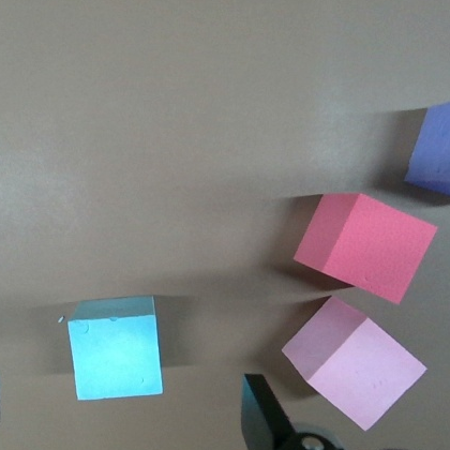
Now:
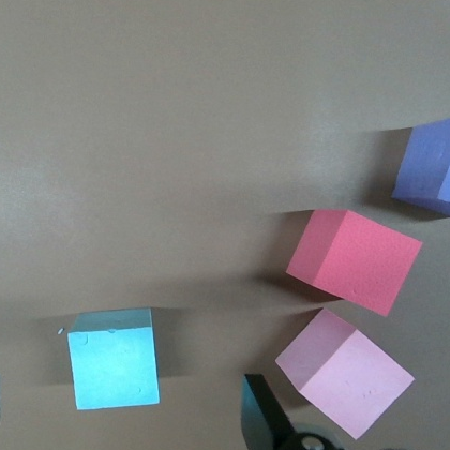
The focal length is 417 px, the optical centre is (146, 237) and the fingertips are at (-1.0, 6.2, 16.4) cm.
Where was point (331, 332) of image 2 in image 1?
[340, 321]
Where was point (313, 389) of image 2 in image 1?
[321, 379]
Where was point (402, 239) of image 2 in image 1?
[416, 223]
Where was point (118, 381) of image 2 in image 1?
[120, 371]
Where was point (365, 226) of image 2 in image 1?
[378, 210]
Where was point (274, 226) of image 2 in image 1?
[282, 211]
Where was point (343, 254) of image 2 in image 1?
[354, 239]
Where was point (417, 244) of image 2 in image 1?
[432, 229]
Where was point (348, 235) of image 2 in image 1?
[360, 219]
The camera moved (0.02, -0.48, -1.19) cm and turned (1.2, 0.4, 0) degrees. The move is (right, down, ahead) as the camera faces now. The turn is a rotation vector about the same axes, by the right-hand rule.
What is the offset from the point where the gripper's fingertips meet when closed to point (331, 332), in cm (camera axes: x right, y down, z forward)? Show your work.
In image 1: (340, 321)
Lens distortion: small
With the camera's turn undone = (340, 321) rotated by (-1.2, -0.4, 0) degrees = (337, 330)
Disparity in x = 337 - 331 = 6 px, too small to triangulate
Depth by eye: about 32.3 cm
Right of the camera: about 14.4 cm
Down from the camera: about 7.5 cm
Offset = (right, down, depth) - fingertips = (14.4, 7.5, 32.3) - (-1.0, 6.2, 16.4) = (15.4, 1.3, 15.9) cm
Is that point where the fingertips would close? no
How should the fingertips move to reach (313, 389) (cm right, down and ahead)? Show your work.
In image 1: (321, 379)
Lens distortion: small
With the camera's turn undone = (321, 379) rotated by (-1.2, -0.4, 0) degrees = (319, 388)
Disparity in x = 319 - 313 = 6 px, too small to triangulate
Depth by eye: about 30.5 cm
Right of the camera: about 12.3 cm
Down from the camera: about 11.3 cm
Offset = (right, down, depth) - fingertips = (12.3, 11.3, 30.5) - (-1.0, 6.2, 16.4) = (13.3, 5.1, 14.1) cm
Is that point where the fingertips would close? no
